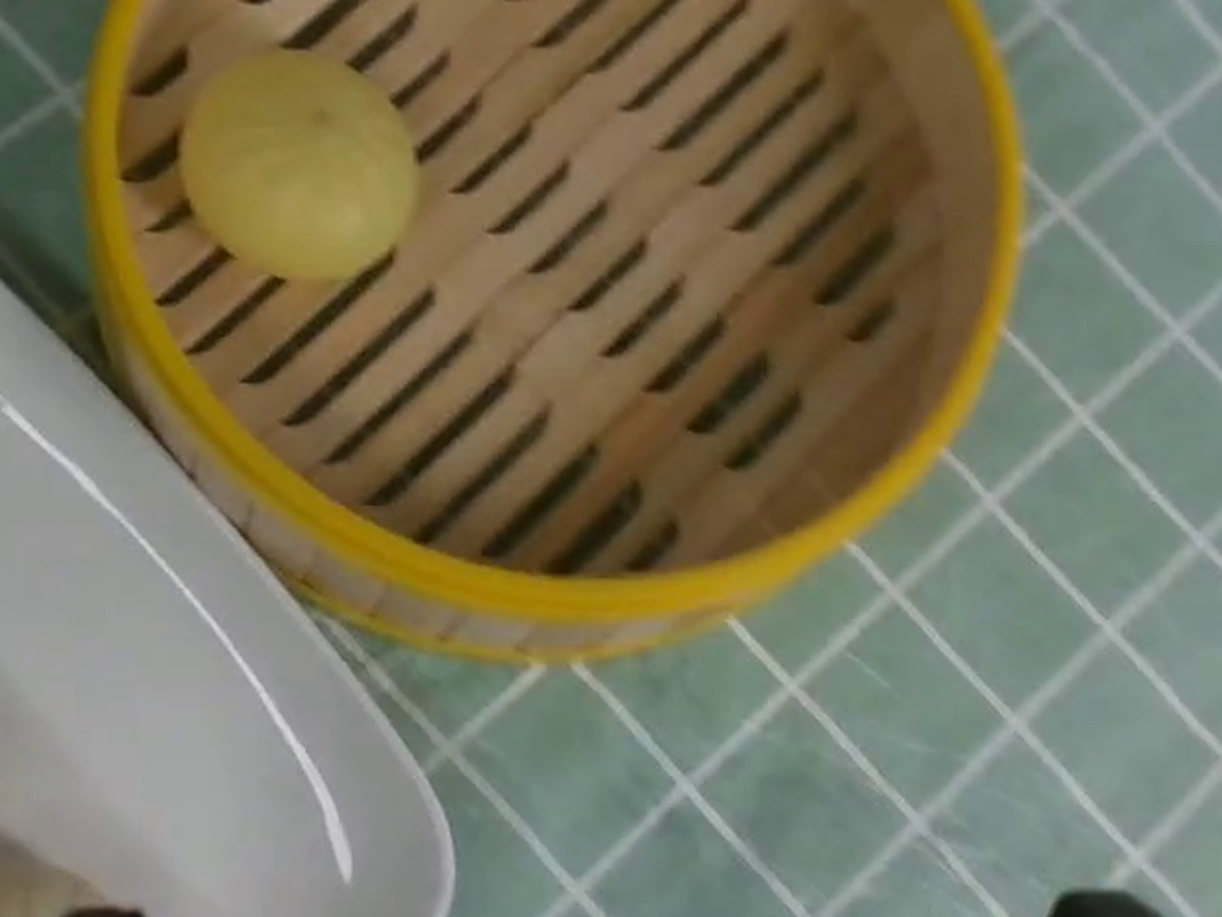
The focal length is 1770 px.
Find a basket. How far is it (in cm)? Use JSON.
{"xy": [547, 435], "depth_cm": 44.3}
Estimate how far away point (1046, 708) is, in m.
0.478
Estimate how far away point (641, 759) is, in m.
0.453
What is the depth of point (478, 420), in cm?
44.2
